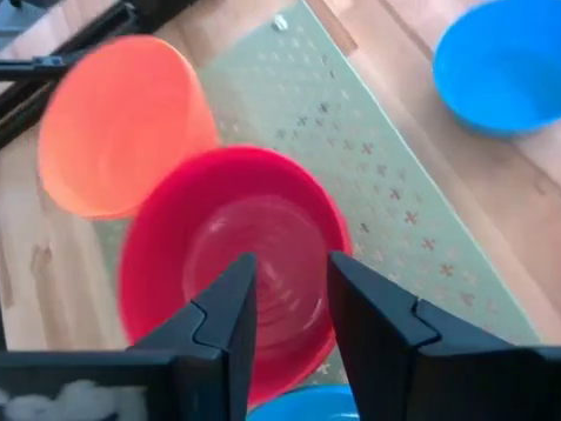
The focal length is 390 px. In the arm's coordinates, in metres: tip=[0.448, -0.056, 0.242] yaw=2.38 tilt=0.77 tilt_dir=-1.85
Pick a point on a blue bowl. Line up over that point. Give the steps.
Blue bowl: pixel (522, 60)
Spot straight below the gripper: (396, 310)
Error right in the picture ~ 0.127 m
Error up in the picture ~ 0.209 m
Picture right, in the arm's axes = (cos(yaw), sin(yaw)) = (cos(2.38), sin(2.38)) = (-0.724, 0.690)
Picture up, in the arm's axes = (-sin(yaw), cos(yaw)) = (-0.690, -0.724)
Move = error right * picture right + error up * picture up = 0.127 * (-0.724, 0.690) + 0.209 * (-0.690, -0.724) = (-0.236, -0.064) m
New position = tip + move = (0.448, -0.056) + (-0.236, -0.064) = (0.212, -0.120) m
Distance to move = sqrt((-0.236)**2 + (-0.064)**2) = 0.245 m
Lined up before the move (within 0.02 m)? 0.245 >= 0.02, so no
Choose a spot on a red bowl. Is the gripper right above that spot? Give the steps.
Red bowl: pixel (238, 202)
Spot straight below the gripper: (396, 310)
Error right in the picture ~ -0.069 m
Error up in the picture ~ 0.057 m
Picture right, in the arm's axes = (cos(yaw), sin(yaw)) = (cos(2.38), sin(2.38)) = (-0.724, 0.690)
Picture up, in the arm's axes = (-sin(yaw), cos(yaw)) = (-0.690, -0.724)
Move = error right * picture right + error up * picture up = -0.069 * (-0.724, 0.690) + 0.057 * (-0.690, -0.724) = (0.011, -0.089) m
New position = tip + move = (0.448, -0.056) + (0.011, -0.089) = (0.459, -0.145) m
Distance to move = sqrt(0.011**2 + (-0.089)**2) = 0.090 m
Lined up (within 0.02 m)? 0.090 >= 0.02, so no
